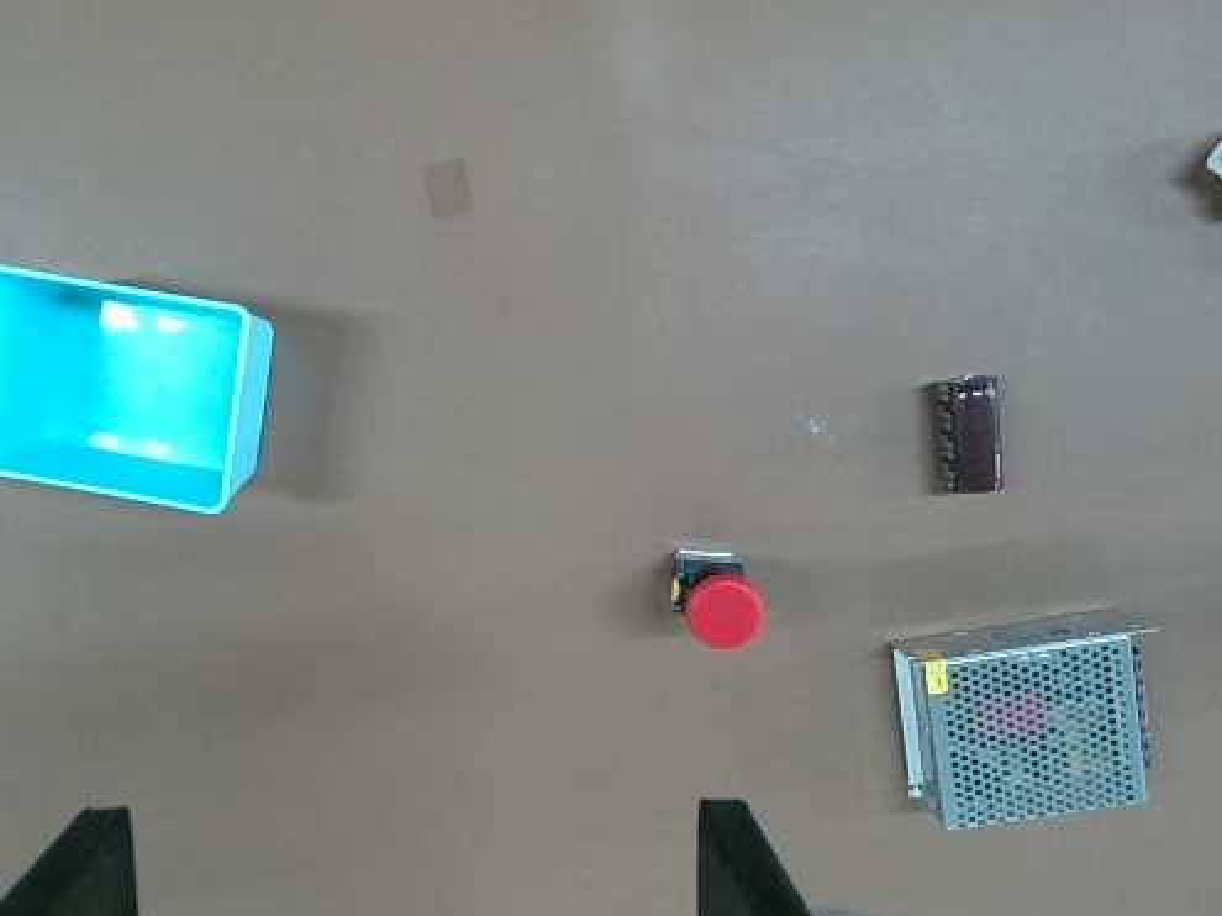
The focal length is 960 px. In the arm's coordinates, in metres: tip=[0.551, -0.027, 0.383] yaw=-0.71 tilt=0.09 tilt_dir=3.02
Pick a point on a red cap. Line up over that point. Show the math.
Red cap: pixel (724, 613)
Spot straight below the gripper: (517, 477)
Gap right in the image ≈ 0.106 m
Gap up in the image ≈ -0.058 m
Image right, in the arm's axes = (cos(yaw), sin(yaw)) = (cos(-0.71), sin(-0.71)) = (0.758, -0.652)
Image up, in the arm's axes = (-sin(yaw), cos(yaw)) = (0.652, 0.758)
Move = gap right · image right + gap up · image up = 0.106 · (0.758, -0.652) + (-0.058) · (0.652, 0.758) = (0.043, -0.113) m
Goal = tip + move = (0.551, -0.027) + (0.043, -0.113) = (0.594, -0.140) m
Length of the move = √(0.043² + (-0.113)²) = 0.121 m
Lined up before moving (within 0.02 m)? 0.121 ≥ 0.02, so no
